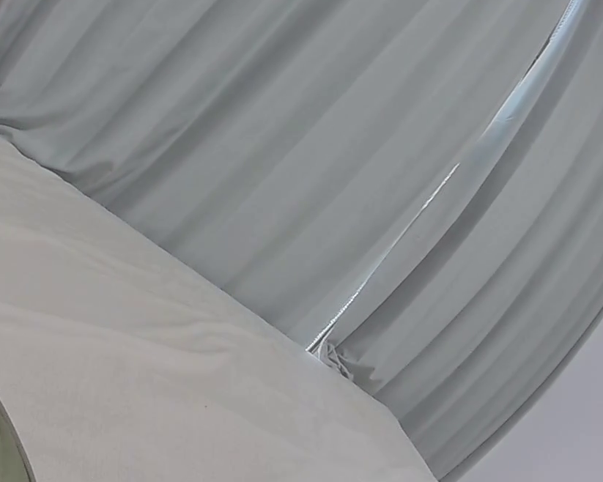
The z-distance from the camera to the surface at (307,143) is 118 cm.
From the lens, the surface at (179,124) is about 106 cm away.
Seen from the camera, the surface at (226,20) lies at a depth of 100 cm.
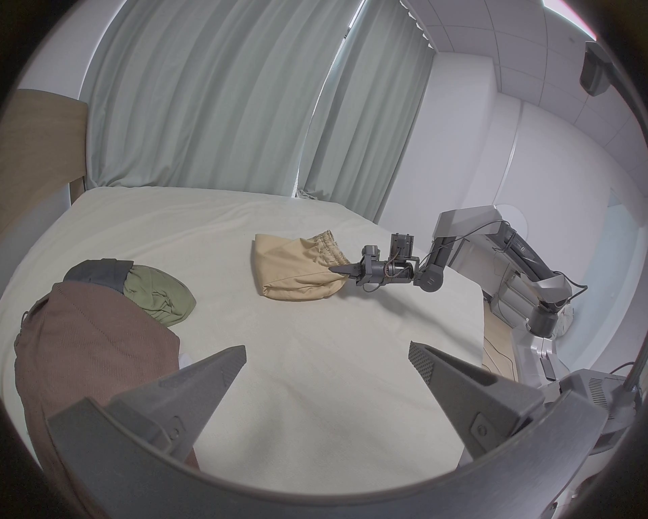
The z-distance from the camera to the surface at (462,141) is 143 cm.
From the lens, the surface at (427,216) is about 192 cm away.
Seen from the camera, the surface at (470,349) lies at a depth of 36 cm.
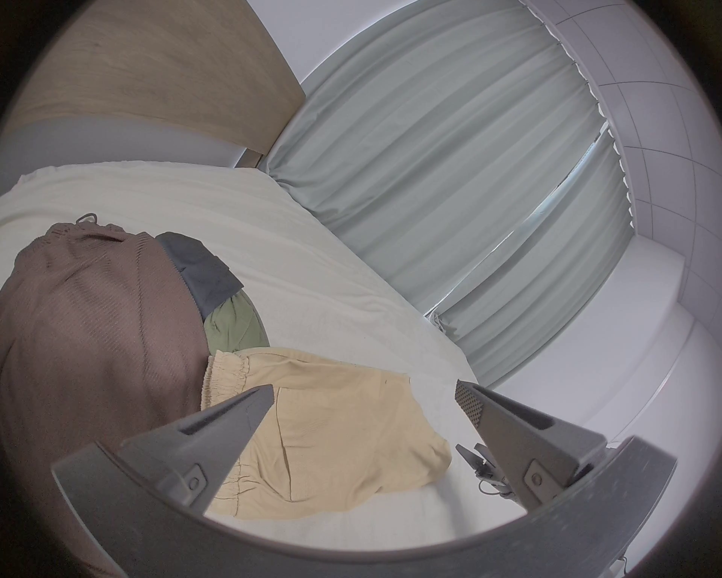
The z-distance from the camera to the surface at (351,255) is 105 cm.
From the lens, the surface at (329,159) is about 92 cm away.
Seen from the camera, the surface at (507,260) lies at a depth of 117 cm.
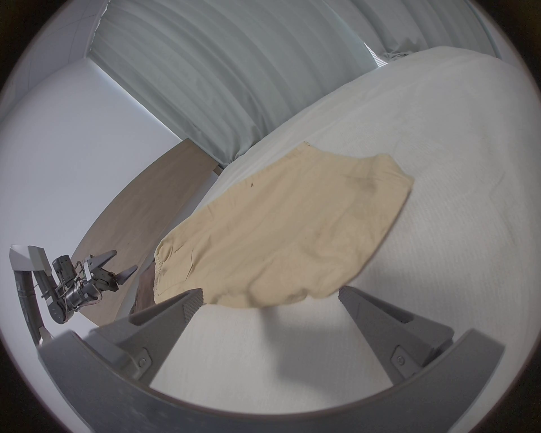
The z-distance from the camera to the surface at (202,248) is 22 cm.
From the lens, the surface at (134,208) is about 72 cm away.
Seen from the camera, the surface at (226,341) lies at a depth of 12 cm.
